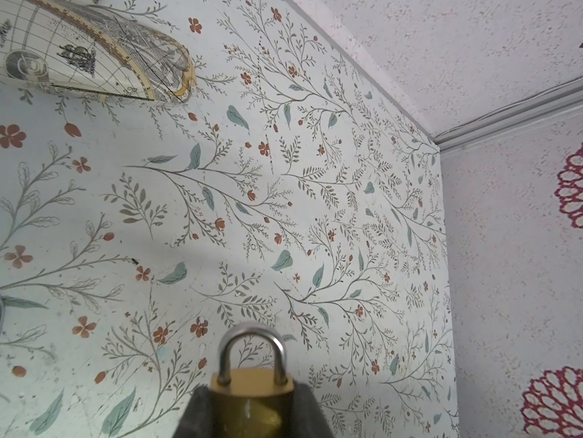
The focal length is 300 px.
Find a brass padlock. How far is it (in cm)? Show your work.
Location: (251, 394)
Edge pixels: (211, 390), (292, 396)
Span in pixels = sqrt((292 - 211)**2 + (396 - 390)**2) = 81 px
Actual span ~ 2.3 cm
Depth = focal length * actual span / span in pixels = 300 * 2.3 / 81 = 8.5 cm
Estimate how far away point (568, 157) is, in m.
0.553
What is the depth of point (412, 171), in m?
0.595
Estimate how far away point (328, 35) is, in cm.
51.5
